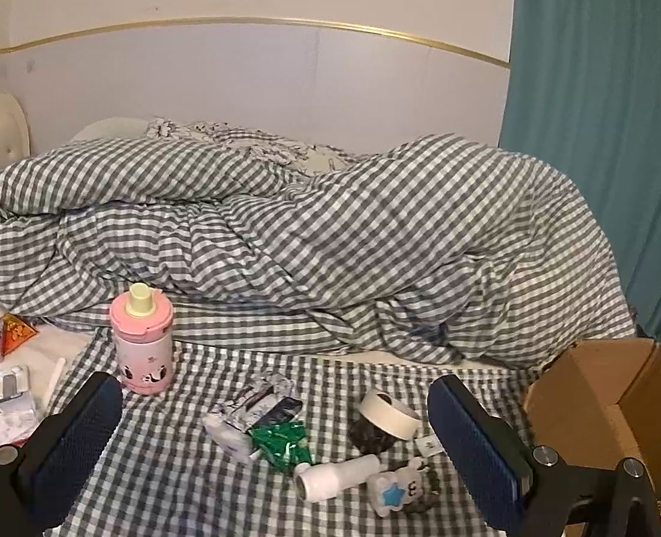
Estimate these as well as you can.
Question: From this vantage point, how far off is the surface at 126,45? Reply in plain English.
Answer: Approximately 1051 mm.

Question: From this vantage point, how far off is the surface at 329,71? Reply in plain English.
Answer: Approximately 1169 mm.

Question: From this vantage point, how far off is the surface at 406,377? Reply in plain English.
Answer: Approximately 561 mm.

Question: From this vantage point, how far off is the surface at 14,171? Reply in plain English.
Answer: Approximately 399 mm.

Question: From this vantage point, how far off is the surface at 434,113? Reply in plain English.
Answer: Approximately 1248 mm.

Question: From this vantage point, how far off is the surface at 137,513? Reply in plain English.
Answer: Approximately 300 mm.

Question: What is the depth value of the surface at 334,72? Reply in plain English.
Answer: 1170 mm or so.

Question: How far are the surface at 137,513 and the surface at 334,72 from each other? Reply in plain English.
Answer: Approximately 1306 mm.

